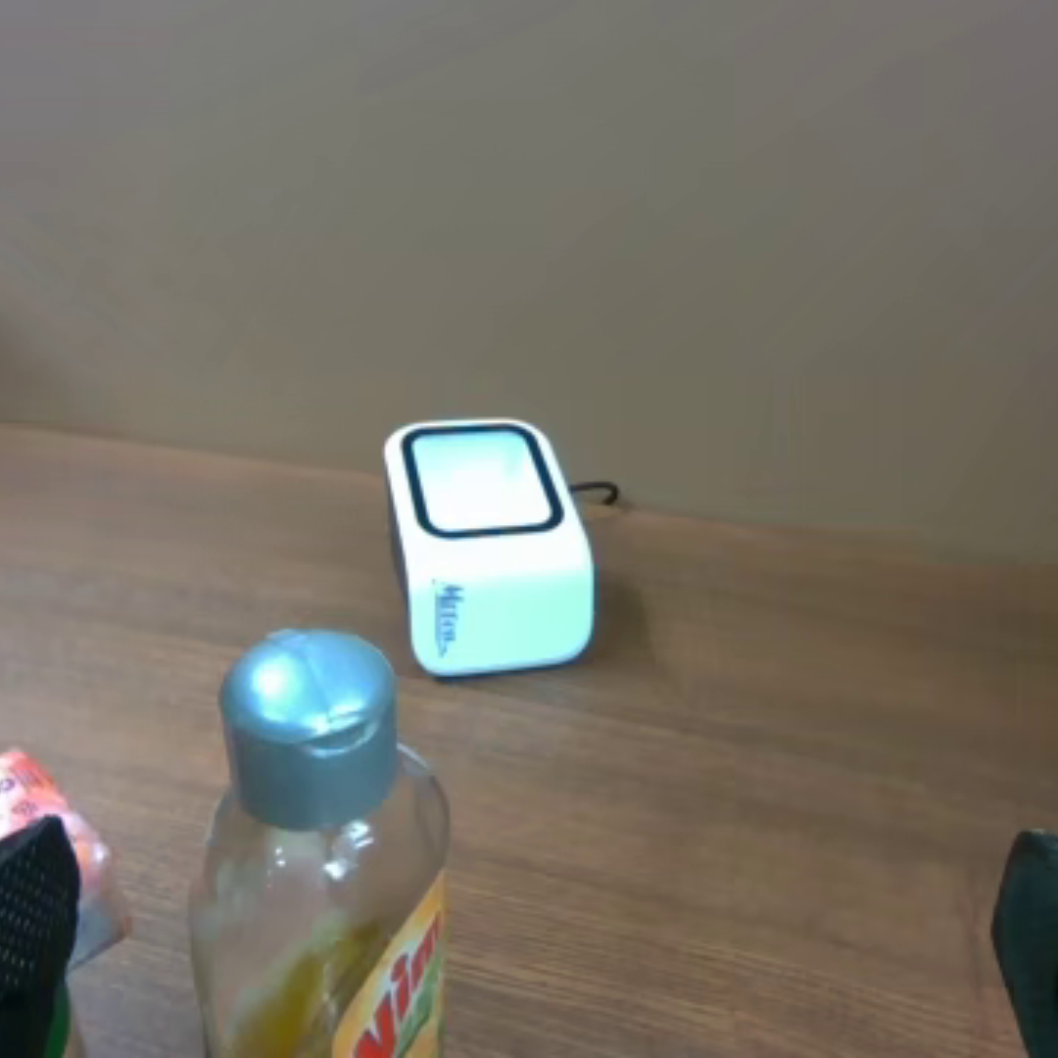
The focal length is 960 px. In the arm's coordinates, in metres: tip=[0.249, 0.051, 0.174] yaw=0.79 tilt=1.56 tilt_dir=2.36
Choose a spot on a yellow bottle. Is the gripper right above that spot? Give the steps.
Yellow bottle: at (315, 900)
Where the gripper would land: below the picture
Error right in the picture ≈ -0.039 m
Error up in the picture ≈ 0.057 m
Picture right, in the arm's axes = (cos(yaw), sin(yaw)) = (cos(0.79), sin(0.79)) = (0.704, 0.710)
Picture up, in the arm's axes = (-sin(yaw), cos(yaw)) = (-0.710, 0.704)
Move = error right × picture right + error up × picture up = -0.039 × (0.704, 0.710) + 0.057 × (-0.710, 0.704) = (-0.068, 0.012) m
Goal = tip + move = (0.249, 0.051) + (-0.068, 0.012) = (0.181, 0.063) m
Length of the move = √((-0.068)² + 0.012²) = 0.069 m
Lined up (within 0.02 m)? 0.069 ≥ 0.02, so no
